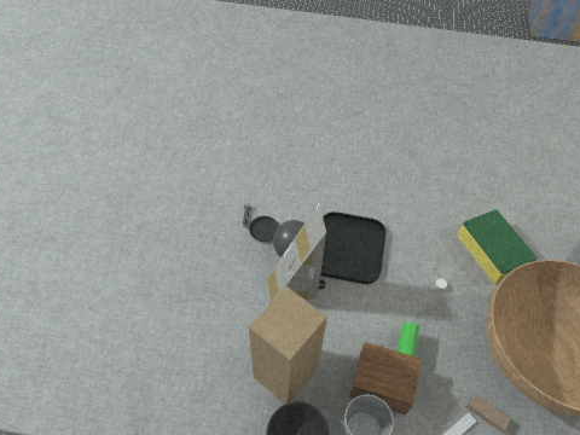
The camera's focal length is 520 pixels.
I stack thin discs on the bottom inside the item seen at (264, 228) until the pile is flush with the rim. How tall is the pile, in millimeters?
7 mm.

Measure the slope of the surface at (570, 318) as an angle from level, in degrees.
41 degrees.

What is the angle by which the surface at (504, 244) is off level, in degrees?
0 degrees.

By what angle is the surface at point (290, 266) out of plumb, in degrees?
21 degrees.

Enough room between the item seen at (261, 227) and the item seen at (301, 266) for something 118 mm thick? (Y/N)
N.

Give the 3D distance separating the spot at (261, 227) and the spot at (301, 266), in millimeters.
182 mm.

